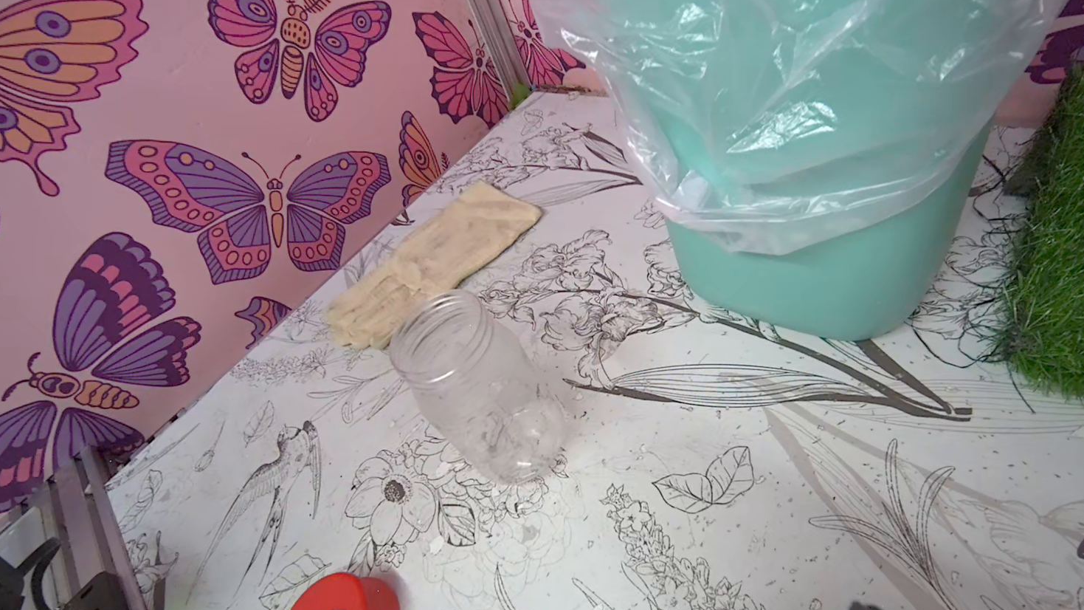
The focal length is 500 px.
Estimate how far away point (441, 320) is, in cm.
29.5
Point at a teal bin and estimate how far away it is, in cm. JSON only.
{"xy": [844, 289], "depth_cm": 30.7}
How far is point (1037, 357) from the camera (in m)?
0.283
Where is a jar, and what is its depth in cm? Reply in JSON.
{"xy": [485, 396], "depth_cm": 29.6}
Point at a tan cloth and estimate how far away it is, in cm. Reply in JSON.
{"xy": [485, 218], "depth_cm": 58.1}
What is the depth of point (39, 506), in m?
0.523
